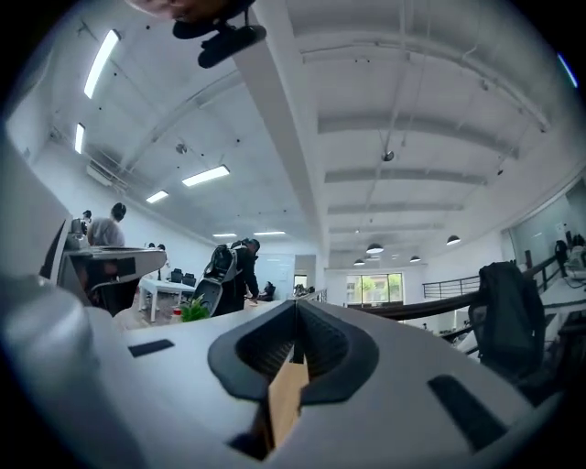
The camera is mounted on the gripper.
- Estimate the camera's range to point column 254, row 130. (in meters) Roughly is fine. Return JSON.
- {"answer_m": 2.23}
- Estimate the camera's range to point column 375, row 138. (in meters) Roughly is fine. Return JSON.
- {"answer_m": 2.23}
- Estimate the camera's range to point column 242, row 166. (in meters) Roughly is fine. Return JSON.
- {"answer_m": 3.14}
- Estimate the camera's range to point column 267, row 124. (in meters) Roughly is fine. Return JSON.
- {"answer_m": 0.81}
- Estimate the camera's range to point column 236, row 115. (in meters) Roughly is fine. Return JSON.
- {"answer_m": 1.92}
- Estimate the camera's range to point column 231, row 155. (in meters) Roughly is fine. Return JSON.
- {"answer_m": 2.79}
